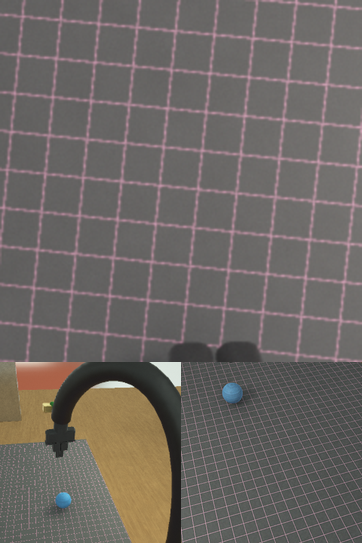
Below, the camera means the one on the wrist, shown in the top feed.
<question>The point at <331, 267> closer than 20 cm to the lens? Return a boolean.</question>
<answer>False</answer>
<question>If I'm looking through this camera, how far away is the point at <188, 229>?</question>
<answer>32.4 cm</answer>
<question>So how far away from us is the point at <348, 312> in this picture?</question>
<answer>32.2 cm</answer>
